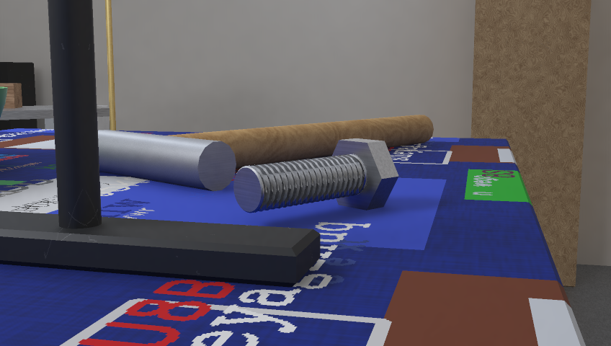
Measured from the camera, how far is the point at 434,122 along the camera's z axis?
8.601 ft

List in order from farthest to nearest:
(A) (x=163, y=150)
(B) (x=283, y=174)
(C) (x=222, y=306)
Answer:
(A) (x=163, y=150), (B) (x=283, y=174), (C) (x=222, y=306)

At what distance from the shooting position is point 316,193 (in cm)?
30.3

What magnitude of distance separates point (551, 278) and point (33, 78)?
289.8cm

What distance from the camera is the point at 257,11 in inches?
106.66

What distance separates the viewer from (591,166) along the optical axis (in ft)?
8.28

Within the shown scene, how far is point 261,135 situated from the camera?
1.521 ft

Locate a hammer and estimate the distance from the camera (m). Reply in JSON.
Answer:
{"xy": [247, 145], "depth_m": 0.452}

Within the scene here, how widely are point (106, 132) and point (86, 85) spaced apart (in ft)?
0.70

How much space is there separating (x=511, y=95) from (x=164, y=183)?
2018 millimetres

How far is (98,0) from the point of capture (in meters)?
2.84

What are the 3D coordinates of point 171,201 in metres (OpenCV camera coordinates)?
(-0.066, 0.014, 0.349)

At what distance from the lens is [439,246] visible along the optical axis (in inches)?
10.23

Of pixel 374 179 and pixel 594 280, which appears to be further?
pixel 594 280

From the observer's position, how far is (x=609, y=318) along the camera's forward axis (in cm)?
201.7

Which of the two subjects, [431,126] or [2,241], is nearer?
[2,241]

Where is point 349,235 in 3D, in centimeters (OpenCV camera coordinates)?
(1.7, 2.4, 27.7)
